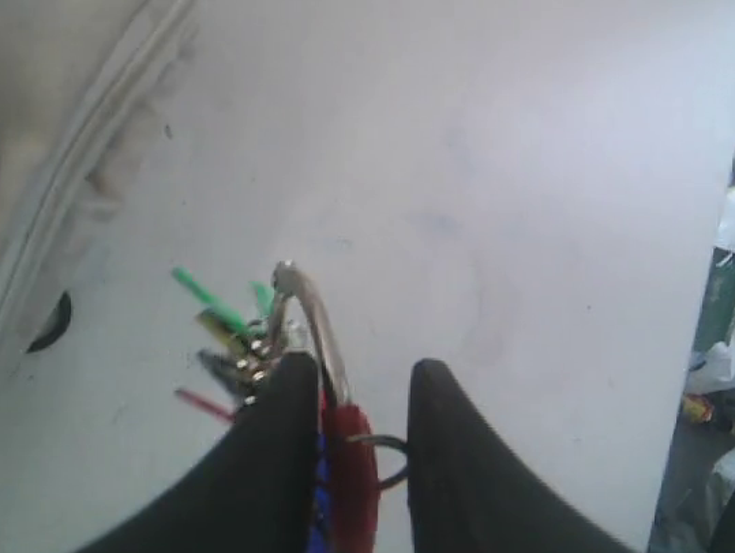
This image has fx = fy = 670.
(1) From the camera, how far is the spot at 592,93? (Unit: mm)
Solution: 412
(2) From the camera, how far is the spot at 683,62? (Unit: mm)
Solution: 442
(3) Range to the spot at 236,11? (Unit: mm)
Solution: 331
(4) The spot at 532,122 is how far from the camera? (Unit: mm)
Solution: 395
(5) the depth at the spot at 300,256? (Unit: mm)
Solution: 338
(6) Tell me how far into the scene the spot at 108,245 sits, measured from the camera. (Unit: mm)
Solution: 305
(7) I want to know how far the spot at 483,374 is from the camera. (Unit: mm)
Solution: 375
